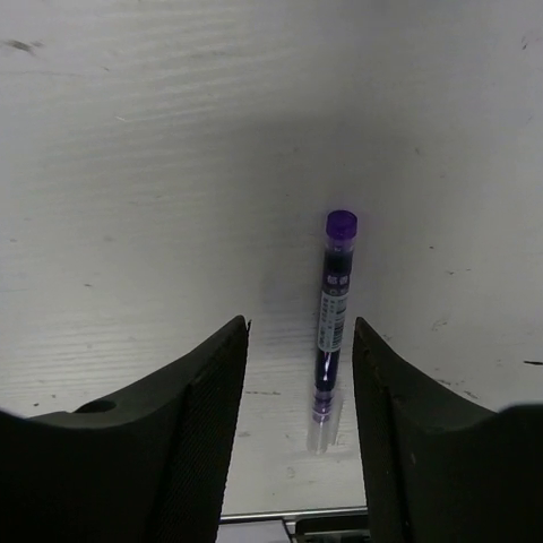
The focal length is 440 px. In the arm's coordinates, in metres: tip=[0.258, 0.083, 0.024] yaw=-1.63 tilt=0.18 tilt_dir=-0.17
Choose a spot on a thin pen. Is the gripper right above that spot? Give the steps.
Thin pen: at (334, 296)
Going straight down, the gripper lands at: (300, 293)
Gap right in the picture ≈ 0.012 m
Gap up in the picture ≈ 0.004 m
Picture right, in the arm's axes = (cos(yaw), sin(yaw)) = (cos(-1.63), sin(-1.63)) = (-0.059, -0.998)
Picture up, in the arm's axes = (-sin(yaw), cos(yaw)) = (0.998, -0.059)
Move = gap right × picture right + gap up × picture up = 0.012 × (-0.059, -0.998) + 0.004 × (0.998, -0.059) = (0.003, -0.012) m
Goal = tip + move = (0.258, 0.083) + (0.003, -0.012) = (0.261, 0.071) m
Distance to move = √(0.003² + (-0.012)²) = 0.012 m
Lined up (within 0.02 m)? 0.012 < 0.02, so yes
